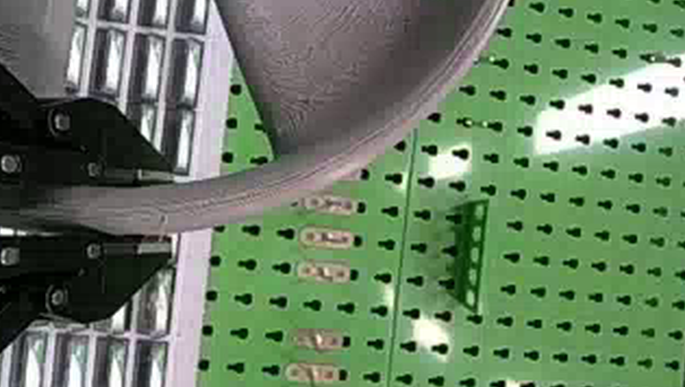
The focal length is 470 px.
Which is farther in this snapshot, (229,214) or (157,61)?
(157,61)

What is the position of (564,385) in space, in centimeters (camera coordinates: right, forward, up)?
(35.1, 71.3, -30.5)

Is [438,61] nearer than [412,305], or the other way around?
[438,61]

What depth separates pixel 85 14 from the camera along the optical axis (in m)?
0.529

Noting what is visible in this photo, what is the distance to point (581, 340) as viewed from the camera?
2.355ft

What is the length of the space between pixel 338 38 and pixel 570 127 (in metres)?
0.686

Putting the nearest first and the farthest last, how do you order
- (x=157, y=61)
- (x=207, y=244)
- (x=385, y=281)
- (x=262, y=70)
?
(x=262, y=70) < (x=157, y=61) < (x=207, y=244) < (x=385, y=281)

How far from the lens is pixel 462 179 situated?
71.3cm

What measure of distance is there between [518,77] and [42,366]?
2.411 ft

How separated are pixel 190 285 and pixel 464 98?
1.559 feet

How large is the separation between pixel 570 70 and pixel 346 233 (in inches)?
17.33

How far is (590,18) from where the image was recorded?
75.0 centimetres

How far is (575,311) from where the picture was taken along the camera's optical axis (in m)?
0.719

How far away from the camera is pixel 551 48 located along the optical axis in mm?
735

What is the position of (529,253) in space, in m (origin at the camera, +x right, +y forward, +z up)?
(0.292, 0.717, -0.093)

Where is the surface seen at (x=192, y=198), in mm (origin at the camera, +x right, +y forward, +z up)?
(-39, 125, -2)

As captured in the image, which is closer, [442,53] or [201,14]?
[442,53]

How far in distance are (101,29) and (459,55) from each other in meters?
0.509

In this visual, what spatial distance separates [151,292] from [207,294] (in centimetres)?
17.0

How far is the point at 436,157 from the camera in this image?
711mm

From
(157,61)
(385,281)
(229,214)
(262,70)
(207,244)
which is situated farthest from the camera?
(385,281)

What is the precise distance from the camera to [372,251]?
69.6 cm

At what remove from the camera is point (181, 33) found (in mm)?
538
